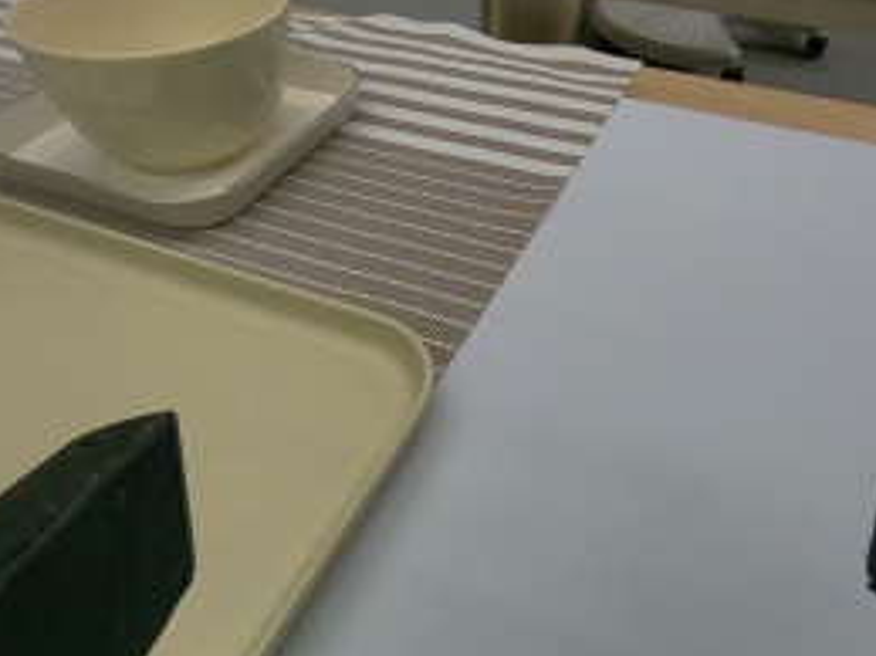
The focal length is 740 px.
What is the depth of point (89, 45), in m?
0.34
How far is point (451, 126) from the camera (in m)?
0.38
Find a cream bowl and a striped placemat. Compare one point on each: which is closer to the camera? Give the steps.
Cream bowl: at (150, 59), depth ≈ 28.1 cm
Striped placemat: at (390, 228), depth ≈ 31.7 cm
Compare the depths: 28.1 < 31.7
Closer to the camera: cream bowl
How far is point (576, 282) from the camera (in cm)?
29.3
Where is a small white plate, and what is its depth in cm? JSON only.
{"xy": [28, 140], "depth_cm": 36.7}
